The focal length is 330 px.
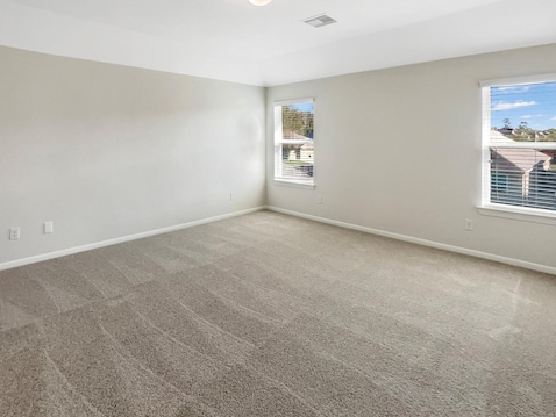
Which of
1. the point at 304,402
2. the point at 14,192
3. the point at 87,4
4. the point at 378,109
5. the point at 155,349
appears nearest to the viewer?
the point at 304,402

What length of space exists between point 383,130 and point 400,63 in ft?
2.94

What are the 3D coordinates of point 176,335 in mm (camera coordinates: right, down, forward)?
(-738, 902, 2380)

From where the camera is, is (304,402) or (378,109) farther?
(378,109)

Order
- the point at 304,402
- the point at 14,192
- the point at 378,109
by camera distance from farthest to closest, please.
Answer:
the point at 378,109, the point at 14,192, the point at 304,402

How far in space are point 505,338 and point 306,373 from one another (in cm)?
150

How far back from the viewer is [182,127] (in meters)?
4.90

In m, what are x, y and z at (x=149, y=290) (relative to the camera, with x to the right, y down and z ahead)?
(-1.20, 0.76, 3.03)

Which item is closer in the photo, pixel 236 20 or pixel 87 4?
pixel 87 4

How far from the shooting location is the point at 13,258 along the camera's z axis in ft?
11.2

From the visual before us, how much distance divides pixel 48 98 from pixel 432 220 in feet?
16.0

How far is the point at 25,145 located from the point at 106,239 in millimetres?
1474

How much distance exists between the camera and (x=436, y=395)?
1.96m

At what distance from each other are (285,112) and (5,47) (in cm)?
422

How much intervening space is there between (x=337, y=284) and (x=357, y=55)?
120 inches

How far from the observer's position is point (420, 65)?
4379 mm

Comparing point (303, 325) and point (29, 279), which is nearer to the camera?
point (303, 325)

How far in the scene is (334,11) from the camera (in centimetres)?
328

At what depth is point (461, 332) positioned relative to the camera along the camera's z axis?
8.59 ft

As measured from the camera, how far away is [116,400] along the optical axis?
5.75 feet

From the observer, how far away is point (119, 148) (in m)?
4.20

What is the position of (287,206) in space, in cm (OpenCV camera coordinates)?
(15, -6, 623)

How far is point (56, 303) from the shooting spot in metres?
2.71
